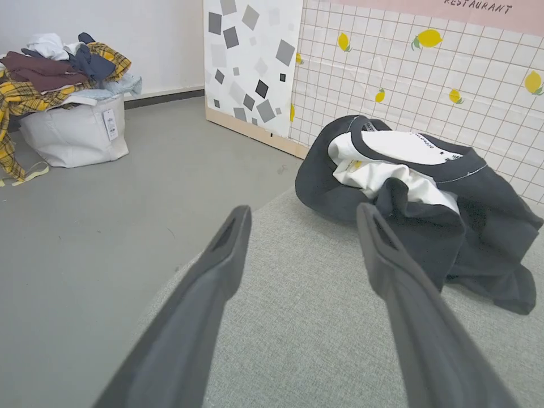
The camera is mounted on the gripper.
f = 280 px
### Pick the farther one: the spot at 190,126 or the spot at 301,16.
The more distant is the spot at 190,126.

### How far is the spot at 166,16 from the spot at 45,381?
The distance is about 68.8 in.

### distance camera the spot at 27,36
It's roughly 47.0 in from the lens.

### How far into the scene is the spot at 166,16, counting from the camera?
61.7 in from the camera.

